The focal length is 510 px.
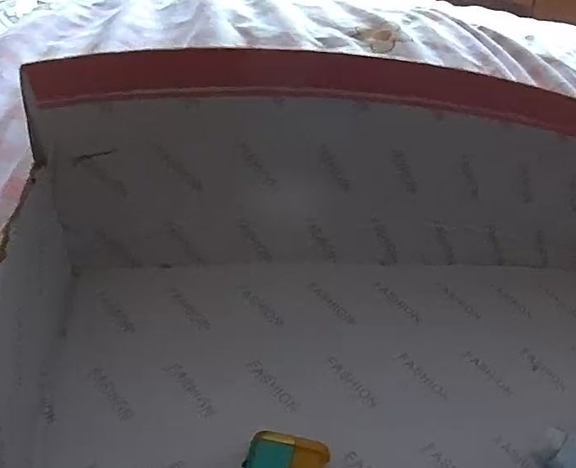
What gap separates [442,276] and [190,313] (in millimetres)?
107

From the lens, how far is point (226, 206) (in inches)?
7.31

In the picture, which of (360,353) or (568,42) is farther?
(568,42)

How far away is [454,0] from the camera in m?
2.110

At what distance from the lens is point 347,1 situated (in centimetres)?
49.7

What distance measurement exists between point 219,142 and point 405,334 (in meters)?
0.096

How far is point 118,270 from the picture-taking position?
19.5cm

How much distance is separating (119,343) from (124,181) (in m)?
0.057

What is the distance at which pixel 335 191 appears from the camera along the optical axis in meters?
0.187

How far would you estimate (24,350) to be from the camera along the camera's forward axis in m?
0.134

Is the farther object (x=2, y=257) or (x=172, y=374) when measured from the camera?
(x=172, y=374)

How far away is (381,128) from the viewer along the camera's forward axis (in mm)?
170

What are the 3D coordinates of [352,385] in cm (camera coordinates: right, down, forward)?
(2.2, 5.1, 16.7)

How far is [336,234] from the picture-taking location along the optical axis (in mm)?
202

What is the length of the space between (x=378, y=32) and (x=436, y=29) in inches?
2.83

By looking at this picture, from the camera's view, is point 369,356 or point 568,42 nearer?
point 369,356

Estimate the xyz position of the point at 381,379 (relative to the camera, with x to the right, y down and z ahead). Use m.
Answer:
(0.033, 0.049, 0.170)

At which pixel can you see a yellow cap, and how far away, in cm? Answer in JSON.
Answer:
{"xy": [308, 453], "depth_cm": 13.5}
